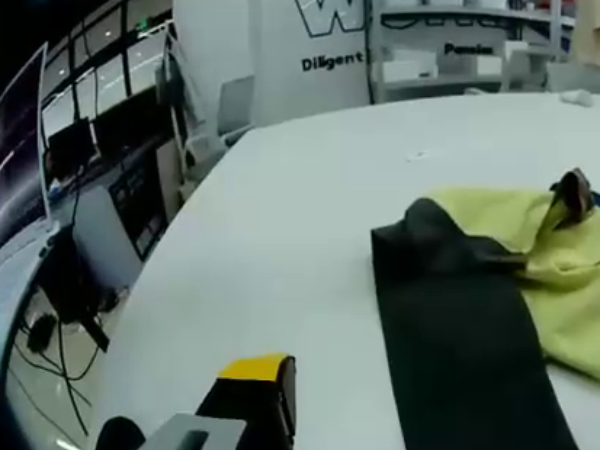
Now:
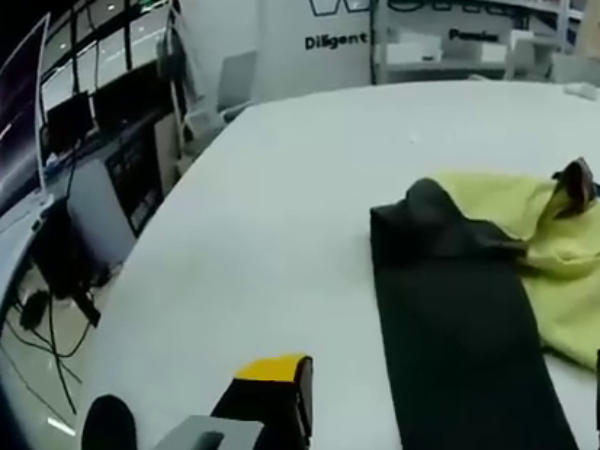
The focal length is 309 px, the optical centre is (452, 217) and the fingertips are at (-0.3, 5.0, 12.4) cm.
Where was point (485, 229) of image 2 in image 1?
[484, 245]
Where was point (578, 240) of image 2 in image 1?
[577, 250]
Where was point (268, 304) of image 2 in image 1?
[272, 325]
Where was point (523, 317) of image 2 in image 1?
[524, 329]
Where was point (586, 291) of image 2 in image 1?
[585, 300]
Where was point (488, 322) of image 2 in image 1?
[489, 336]
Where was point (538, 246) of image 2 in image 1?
[537, 258]
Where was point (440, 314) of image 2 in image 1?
[442, 330]
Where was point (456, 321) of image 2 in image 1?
[458, 336]
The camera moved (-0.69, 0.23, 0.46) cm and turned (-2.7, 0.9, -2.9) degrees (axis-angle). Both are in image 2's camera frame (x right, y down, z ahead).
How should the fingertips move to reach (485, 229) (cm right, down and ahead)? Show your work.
Same point in image 1: (484, 245)
Lens distortion: small
Without the rotation = (484, 245) rotated by (2.7, -0.9, 2.9) degrees = (478, 232)
Shift in x = 478 - 485 = -7 px, too small to triangulate
Depth by eye: about 28.2 cm
Right of the camera = (x - centre x) * depth / focal length = (485 - 452) * 28.2 / 309 = 3.0 cm
Down from the camera = (y - centre y) * depth / focal length = (229 - 217) * 28.2 / 309 = 1.1 cm
From the fingertips = (right, down, depth) - fingertips = (3.0, 1.1, 28.2) - (-0.3, 5.0, 12.4) = (3.3, -3.9, 15.8) cm
Would the fingertips close on that exact spot? no
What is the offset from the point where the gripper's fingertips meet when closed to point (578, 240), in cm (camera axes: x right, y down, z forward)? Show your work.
Same point in image 1: (577, 250)
Lens distortion: small
Without the rotation = (577, 250) rotated by (2.7, -0.9, 2.9) degrees = (569, 241)
Shift in x = 569 - 578 = -9 px, too small to triangulate
Depth by eye: about 30.0 cm
Right of the camera: about 13.1 cm
Down from the camera: about 2.3 cm
From the fingertips = (right, down, depth) - fingertips = (13.1, 2.3, 30.0) - (-0.3, 5.0, 12.4) = (13.4, -2.7, 17.6) cm
Would the fingertips close on that exact spot? no
